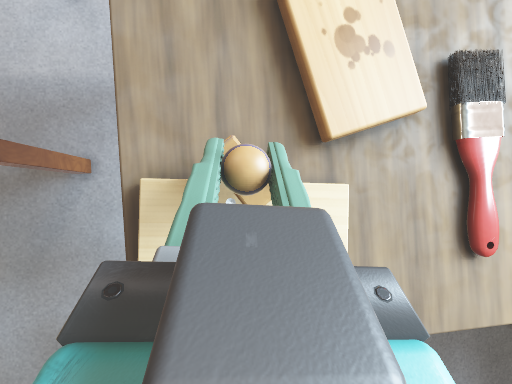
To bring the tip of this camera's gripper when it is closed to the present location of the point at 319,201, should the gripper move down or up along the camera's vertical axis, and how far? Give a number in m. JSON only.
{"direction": "down", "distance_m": 0.038}

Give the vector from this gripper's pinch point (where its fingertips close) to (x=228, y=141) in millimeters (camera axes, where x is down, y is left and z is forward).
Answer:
(-11, 14, 19)

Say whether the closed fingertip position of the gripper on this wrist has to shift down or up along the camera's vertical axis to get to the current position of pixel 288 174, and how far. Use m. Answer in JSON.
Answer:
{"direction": "down", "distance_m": 0.020}

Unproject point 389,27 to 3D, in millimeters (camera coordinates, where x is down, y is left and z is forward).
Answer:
(-163, -132, 231)

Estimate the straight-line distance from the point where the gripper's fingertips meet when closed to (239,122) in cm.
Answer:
8.4

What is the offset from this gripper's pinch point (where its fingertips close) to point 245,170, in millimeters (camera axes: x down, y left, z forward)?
(17, -2, -39)

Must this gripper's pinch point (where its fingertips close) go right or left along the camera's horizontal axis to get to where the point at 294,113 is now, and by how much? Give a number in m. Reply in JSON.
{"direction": "right", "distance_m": 0.048}

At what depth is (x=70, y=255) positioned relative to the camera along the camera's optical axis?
0.895 m

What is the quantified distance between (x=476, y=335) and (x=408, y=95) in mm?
1400

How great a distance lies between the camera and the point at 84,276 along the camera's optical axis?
0.900 m

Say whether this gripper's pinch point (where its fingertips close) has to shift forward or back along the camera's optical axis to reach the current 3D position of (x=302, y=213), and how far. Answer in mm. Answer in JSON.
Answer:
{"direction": "back", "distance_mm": 116}

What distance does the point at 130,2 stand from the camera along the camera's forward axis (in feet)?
0.750

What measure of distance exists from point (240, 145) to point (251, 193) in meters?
0.028

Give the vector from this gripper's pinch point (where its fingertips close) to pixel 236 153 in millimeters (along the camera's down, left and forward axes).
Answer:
(8, 3, -35)

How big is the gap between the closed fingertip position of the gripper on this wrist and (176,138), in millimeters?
101

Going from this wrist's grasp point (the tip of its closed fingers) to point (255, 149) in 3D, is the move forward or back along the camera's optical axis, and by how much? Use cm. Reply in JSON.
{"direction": "back", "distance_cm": 3.3}

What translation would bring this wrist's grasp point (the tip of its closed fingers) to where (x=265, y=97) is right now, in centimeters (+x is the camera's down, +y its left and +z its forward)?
(-6.9, -1.7, 7.5)

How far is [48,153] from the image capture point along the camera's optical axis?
0.694m

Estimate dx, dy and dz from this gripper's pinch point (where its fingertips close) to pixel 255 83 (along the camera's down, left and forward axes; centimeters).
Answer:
(-8.3, -0.7, 7.4)

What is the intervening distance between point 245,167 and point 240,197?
0.208 ft
